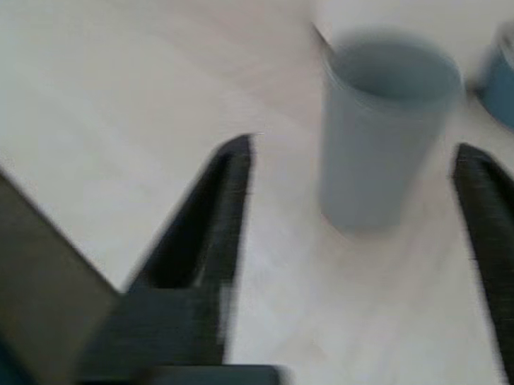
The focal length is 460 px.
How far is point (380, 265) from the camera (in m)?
0.313
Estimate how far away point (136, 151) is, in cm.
37.6
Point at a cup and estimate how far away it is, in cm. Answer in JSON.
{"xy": [384, 128], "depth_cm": 25.4}
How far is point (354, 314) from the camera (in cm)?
28.5
